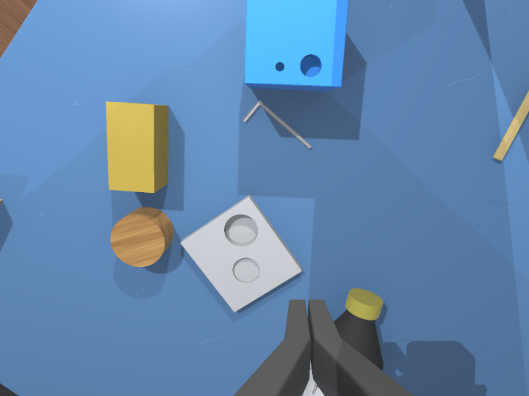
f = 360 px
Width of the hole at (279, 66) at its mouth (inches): 0.2
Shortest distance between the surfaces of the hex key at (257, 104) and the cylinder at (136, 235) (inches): 4.5
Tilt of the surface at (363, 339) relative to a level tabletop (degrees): 27
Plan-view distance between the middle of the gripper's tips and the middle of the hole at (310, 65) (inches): 3.4
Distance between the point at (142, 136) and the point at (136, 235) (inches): 3.5
